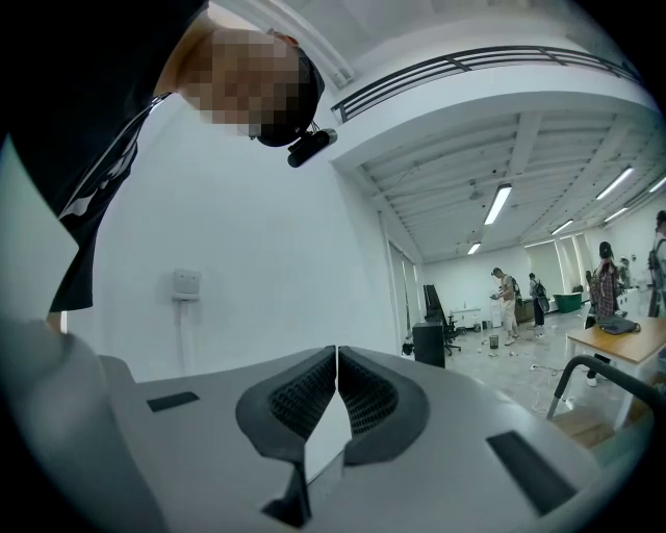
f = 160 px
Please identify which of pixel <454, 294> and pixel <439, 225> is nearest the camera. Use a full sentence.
Between pixel <454, 294> and pixel <439, 225>, the one closer to the camera is pixel <439, 225>.
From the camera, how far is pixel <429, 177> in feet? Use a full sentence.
The range from the camera to pixel <429, 177> is 5.5 ft.
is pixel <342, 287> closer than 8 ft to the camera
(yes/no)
yes
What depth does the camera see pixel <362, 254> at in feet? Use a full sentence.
The depth at pixel <362, 254> is 4.5 ft.
